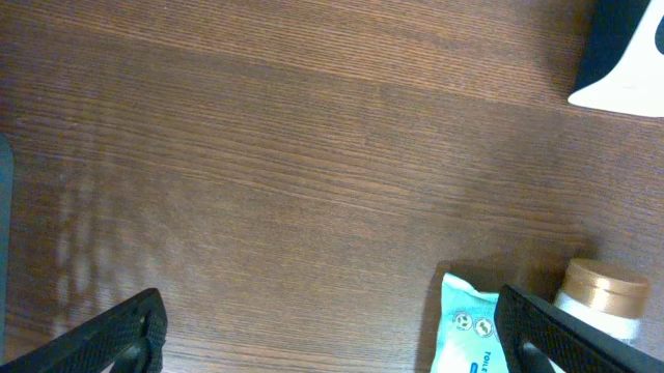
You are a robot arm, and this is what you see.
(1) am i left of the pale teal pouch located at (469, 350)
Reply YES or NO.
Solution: YES
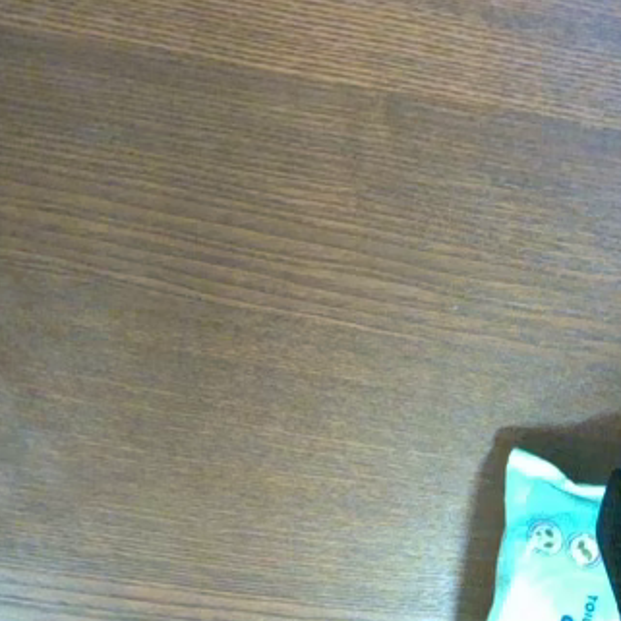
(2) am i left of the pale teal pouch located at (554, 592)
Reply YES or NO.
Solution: YES
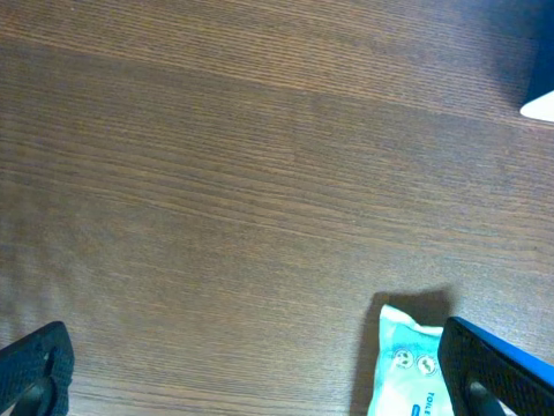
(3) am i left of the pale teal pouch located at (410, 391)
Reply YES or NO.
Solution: YES
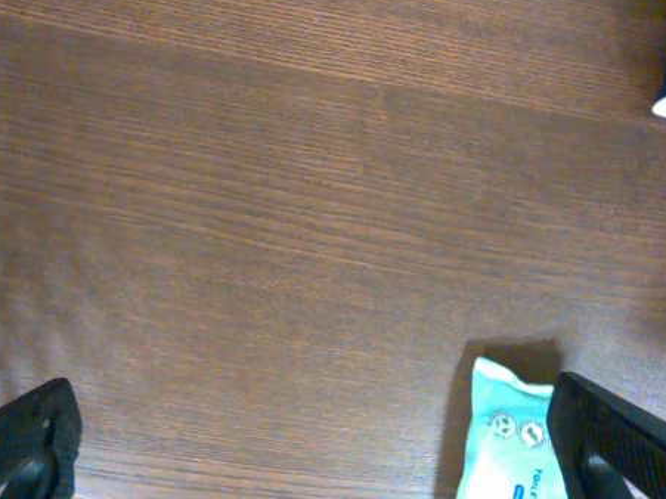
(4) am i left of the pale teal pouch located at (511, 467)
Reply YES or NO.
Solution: YES
